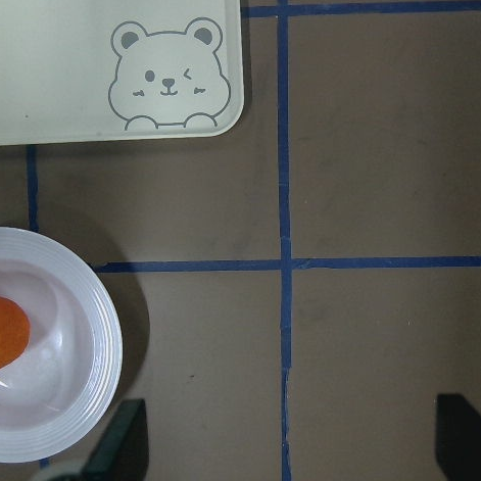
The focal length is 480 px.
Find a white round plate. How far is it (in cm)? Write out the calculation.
Location: (20, 414)
Edges: (23, 230), (23, 461)
Size in pixels = 461 - 230 = 231 px
True size ~ 22.5 cm
Depth = focal length * true size / size in pixels = 480 * 22.5 / 231 = 46.8 cm
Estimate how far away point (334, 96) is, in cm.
44.6
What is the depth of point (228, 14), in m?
0.44
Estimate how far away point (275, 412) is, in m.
0.47
